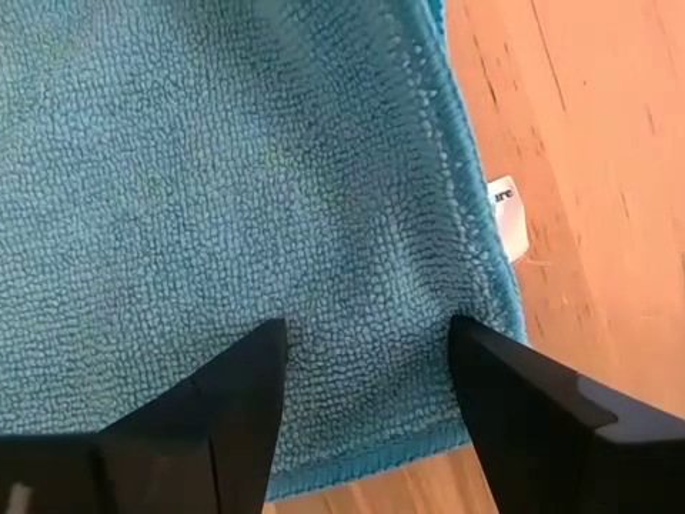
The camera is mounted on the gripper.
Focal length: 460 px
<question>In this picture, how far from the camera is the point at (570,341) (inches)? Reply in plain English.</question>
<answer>From the lens, the point at (570,341) is about 4.3 inches away.</answer>
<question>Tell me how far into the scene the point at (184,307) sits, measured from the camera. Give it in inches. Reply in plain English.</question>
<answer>Along the camera's viewing axis, the point at (184,307) is 4.2 inches out.</answer>
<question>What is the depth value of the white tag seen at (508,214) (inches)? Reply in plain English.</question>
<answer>The white tag seen at (508,214) sits 4.3 inches from the camera.</answer>
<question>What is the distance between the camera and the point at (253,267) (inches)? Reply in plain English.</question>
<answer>The point at (253,267) lies at roughly 4.2 inches from the camera.</answer>
